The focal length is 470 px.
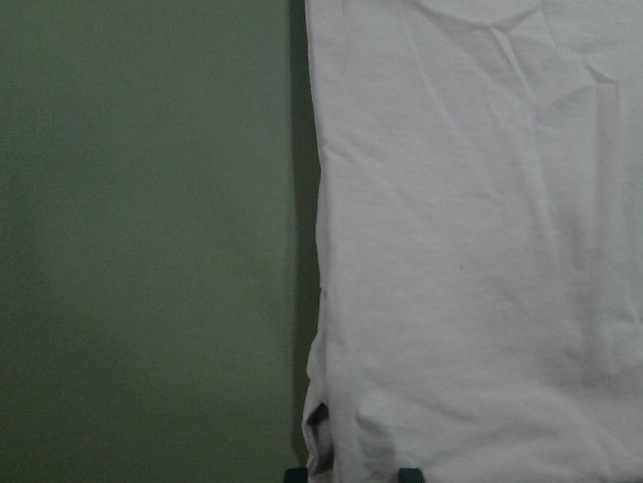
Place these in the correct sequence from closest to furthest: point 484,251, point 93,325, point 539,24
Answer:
point 93,325 < point 484,251 < point 539,24

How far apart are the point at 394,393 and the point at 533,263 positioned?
7.8 cm

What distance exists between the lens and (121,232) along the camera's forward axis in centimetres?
17.5

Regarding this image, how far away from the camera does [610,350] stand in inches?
7.31

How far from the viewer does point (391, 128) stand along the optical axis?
0.193 meters

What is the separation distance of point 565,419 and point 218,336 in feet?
0.441

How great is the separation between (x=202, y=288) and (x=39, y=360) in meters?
0.060

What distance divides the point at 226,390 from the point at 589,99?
198 millimetres

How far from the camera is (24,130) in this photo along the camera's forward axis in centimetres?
17.9

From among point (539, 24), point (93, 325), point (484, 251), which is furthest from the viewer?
point (539, 24)

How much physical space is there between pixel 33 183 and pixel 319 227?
0.357 feet

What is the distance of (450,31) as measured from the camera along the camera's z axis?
0.677 ft

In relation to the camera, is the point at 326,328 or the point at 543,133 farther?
the point at 543,133

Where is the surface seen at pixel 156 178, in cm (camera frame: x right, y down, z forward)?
(-6.4, -2.5, 18.1)

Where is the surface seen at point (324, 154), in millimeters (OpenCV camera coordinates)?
(1, -36, 186)

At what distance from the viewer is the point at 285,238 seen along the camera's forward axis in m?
0.181

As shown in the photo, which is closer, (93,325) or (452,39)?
(93,325)

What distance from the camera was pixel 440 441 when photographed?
170 mm

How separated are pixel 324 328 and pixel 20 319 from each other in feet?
0.352

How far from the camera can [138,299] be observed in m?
0.170

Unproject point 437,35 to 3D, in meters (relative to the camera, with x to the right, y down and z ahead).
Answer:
(0.051, -0.091, 0.205)

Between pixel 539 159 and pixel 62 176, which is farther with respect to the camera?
pixel 539 159

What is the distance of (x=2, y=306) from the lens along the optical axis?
0.539 ft
